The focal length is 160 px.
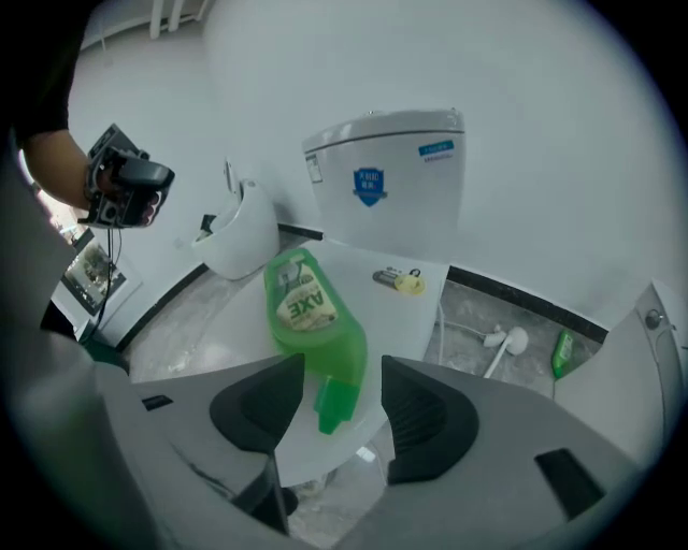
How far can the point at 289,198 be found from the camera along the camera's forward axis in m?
1.396

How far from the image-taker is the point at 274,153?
1.125m

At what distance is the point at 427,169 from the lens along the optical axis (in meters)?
0.276

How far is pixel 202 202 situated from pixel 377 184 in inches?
88.82

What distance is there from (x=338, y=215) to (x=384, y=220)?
0.551ft

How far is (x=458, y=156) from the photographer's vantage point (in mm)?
226

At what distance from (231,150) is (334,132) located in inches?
79.31

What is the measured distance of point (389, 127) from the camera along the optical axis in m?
0.268

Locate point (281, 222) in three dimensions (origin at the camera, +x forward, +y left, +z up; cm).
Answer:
(176.4, 69.0, 58.8)

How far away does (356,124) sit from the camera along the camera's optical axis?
0.301 m

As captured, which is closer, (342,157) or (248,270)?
(342,157)

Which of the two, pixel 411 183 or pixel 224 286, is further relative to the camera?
pixel 224 286

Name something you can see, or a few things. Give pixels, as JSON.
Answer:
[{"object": "bottle", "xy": [306, 310]}]

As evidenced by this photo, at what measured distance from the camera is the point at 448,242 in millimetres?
335

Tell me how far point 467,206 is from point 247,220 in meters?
1.512

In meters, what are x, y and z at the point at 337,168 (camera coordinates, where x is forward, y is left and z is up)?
(0.409, 0.012, 0.297)

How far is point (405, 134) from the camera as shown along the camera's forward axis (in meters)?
0.259

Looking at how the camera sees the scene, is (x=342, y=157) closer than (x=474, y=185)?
Yes
